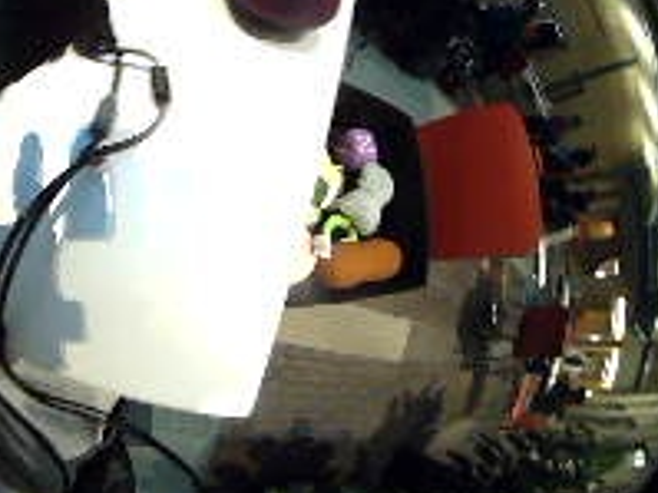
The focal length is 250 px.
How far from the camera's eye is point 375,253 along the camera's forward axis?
48.4cm

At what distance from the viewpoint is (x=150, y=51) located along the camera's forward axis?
113 mm

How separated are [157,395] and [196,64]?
0.727 ft

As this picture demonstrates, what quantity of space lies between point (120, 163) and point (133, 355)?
4.60 inches

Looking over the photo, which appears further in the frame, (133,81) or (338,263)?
(338,263)

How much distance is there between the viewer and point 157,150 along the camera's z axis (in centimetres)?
12.0

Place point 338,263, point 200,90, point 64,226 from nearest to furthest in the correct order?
point 64,226, point 200,90, point 338,263

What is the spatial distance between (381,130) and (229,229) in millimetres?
529

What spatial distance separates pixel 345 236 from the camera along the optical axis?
1.594 feet

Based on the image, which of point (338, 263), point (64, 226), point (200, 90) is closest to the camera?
point (64, 226)

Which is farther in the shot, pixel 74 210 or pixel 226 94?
pixel 226 94

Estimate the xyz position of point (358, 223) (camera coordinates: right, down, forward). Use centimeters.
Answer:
(5.6, -4.3, 47.3)

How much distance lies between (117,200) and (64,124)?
0.066 meters

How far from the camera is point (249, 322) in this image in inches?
5.74

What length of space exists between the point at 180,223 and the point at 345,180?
45.1 centimetres

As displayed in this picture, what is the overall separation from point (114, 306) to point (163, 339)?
0.035 metres

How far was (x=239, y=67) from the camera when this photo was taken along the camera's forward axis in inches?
5.66

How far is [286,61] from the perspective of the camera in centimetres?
16.3

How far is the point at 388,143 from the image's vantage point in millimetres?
560

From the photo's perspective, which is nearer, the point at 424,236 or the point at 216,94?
the point at 216,94

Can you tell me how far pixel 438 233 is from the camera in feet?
1.821

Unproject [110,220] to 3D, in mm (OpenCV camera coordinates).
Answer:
(-123, -14, 107)

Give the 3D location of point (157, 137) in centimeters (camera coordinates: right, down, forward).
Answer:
(-10.2, -6.8, 12.0)
